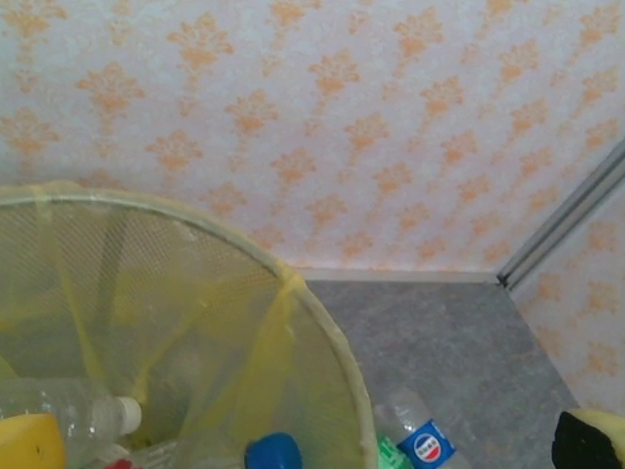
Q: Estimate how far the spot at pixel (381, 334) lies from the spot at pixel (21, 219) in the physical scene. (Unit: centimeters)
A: roughly 51.1 cm
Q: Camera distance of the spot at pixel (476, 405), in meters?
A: roughly 0.659 m
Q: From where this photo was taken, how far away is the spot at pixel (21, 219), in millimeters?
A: roughly 267 mm
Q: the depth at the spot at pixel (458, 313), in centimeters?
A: roughly 77.9 cm
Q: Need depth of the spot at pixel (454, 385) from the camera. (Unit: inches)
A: roughly 26.4 in
